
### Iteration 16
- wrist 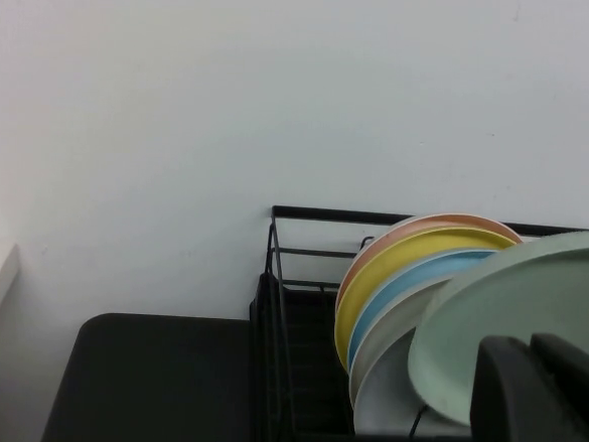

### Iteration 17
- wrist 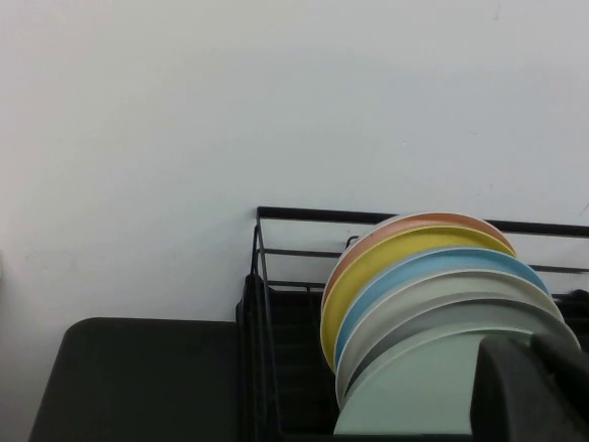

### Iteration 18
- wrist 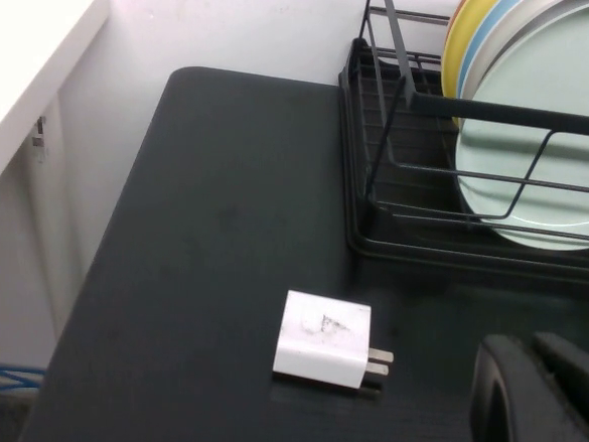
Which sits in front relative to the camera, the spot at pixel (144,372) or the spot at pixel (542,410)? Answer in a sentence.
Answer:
Checking the spot at pixel (144,372) against the spot at pixel (542,410), the one with less depth is the spot at pixel (542,410).
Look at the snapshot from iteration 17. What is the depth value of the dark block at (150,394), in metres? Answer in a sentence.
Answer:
From the lens, the dark block at (150,394) is about 0.600 metres away.
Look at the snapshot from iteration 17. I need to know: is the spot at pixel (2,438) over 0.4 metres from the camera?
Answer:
yes
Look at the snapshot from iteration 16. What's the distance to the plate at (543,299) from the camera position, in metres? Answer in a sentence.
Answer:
The plate at (543,299) is at a depth of 0.427 metres.
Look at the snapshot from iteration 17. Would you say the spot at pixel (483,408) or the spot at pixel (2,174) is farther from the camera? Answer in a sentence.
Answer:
Of the spot at pixel (483,408) and the spot at pixel (2,174), the one farther from the camera is the spot at pixel (2,174).
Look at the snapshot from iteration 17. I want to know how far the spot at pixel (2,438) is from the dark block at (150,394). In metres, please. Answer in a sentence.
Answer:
The 3D distance between the spot at pixel (2,438) and the dark block at (150,394) comes to 0.351 metres.
